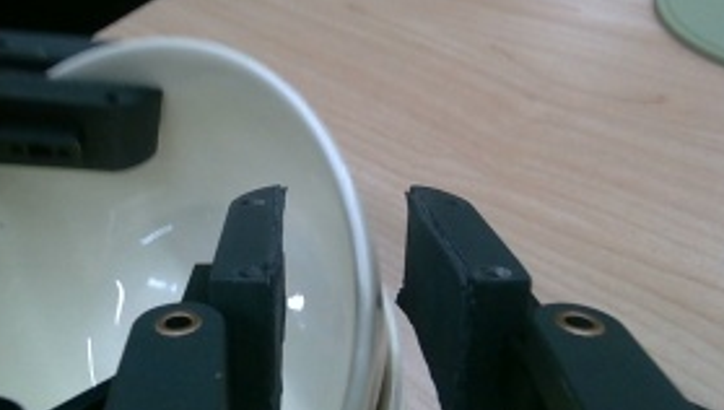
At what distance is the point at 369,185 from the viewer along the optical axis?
281 millimetres

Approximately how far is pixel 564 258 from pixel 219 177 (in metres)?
0.15

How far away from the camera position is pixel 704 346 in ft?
0.69

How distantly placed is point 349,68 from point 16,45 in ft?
0.77

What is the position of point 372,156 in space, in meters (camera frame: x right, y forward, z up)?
(0.005, 0.296, 0.025)

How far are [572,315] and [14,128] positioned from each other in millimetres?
109

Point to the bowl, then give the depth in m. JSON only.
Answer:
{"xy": [73, 317], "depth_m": 0.140}

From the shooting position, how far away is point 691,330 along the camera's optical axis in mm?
214

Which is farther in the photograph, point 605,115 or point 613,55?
point 613,55

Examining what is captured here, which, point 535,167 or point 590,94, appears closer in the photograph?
point 535,167

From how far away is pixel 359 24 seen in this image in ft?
1.27

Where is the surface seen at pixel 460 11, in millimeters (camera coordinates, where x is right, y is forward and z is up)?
(64, 380, 128)

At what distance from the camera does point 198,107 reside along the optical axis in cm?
12.9

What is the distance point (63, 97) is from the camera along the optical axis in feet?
0.37

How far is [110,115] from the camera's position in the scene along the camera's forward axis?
4.52 inches

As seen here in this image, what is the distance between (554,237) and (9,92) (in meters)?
0.21

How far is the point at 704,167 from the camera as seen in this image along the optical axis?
264mm

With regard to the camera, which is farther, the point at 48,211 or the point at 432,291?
the point at 48,211
